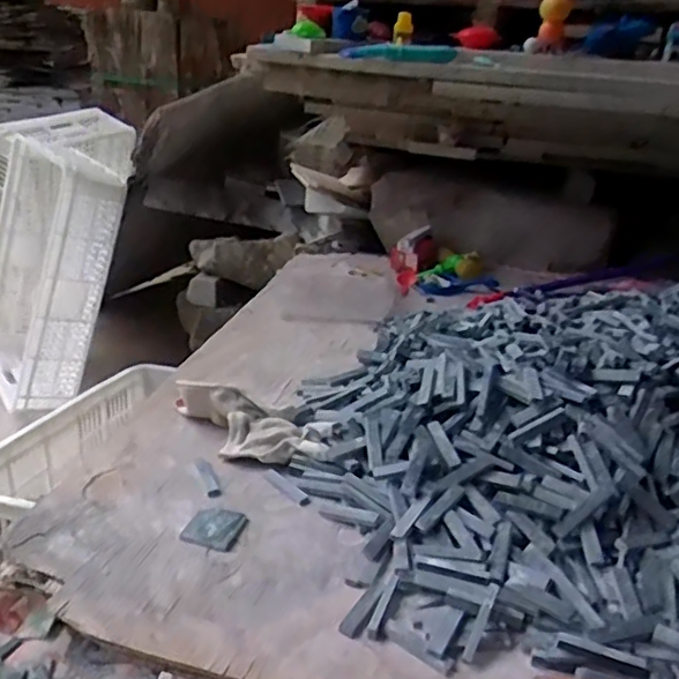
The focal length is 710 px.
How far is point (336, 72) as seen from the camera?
1143 mm

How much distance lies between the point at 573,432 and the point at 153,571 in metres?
0.42

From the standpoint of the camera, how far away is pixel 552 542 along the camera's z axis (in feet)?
2.08

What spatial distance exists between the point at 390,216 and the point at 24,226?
35.60 inches

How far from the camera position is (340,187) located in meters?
1.51

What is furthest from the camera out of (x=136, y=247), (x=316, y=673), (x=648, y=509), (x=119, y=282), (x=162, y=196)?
(x=119, y=282)

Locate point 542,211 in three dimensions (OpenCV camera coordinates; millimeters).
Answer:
(364, -229, 1283)

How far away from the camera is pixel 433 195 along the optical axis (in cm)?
142.8

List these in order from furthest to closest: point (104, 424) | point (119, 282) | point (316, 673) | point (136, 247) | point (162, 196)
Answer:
point (119, 282) → point (136, 247) → point (162, 196) → point (104, 424) → point (316, 673)

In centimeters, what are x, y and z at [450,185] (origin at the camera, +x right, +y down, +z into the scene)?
(21.9, -30.3, 140.2)

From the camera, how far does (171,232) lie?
1711 millimetres

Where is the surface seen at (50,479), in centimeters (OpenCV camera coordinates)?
(-47.6, 23.1, 117.4)

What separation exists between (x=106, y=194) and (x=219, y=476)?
36.41 inches

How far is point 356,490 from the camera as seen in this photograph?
70.8 cm

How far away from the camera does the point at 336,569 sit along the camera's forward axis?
0.64 metres

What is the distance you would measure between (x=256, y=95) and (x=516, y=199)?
0.62 m

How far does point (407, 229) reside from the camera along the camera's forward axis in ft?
4.79

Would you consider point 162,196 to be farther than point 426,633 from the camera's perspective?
Yes

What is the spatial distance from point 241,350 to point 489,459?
1.373ft

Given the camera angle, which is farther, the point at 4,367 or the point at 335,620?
the point at 4,367

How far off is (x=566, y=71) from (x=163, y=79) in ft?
5.44

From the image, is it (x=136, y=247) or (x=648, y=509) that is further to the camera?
(x=136, y=247)

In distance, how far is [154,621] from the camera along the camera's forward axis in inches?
23.08
